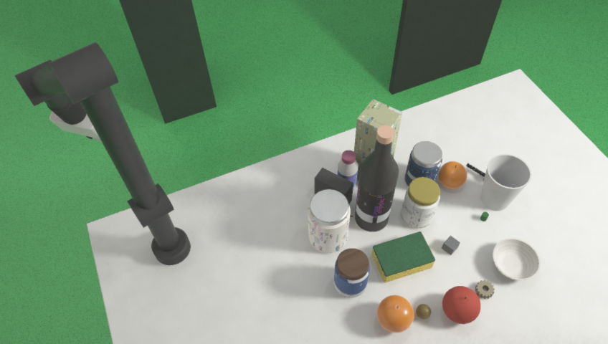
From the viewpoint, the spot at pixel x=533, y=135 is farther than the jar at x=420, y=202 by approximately 9.0 inches.
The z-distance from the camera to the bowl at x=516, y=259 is 43.1 inches.
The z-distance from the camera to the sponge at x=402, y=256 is 42.0 inches.
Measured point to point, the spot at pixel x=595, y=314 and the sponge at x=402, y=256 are 15.5 inches apart.
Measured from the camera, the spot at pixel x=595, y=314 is 40.5 inches away.
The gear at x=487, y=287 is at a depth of 41.5 inches.
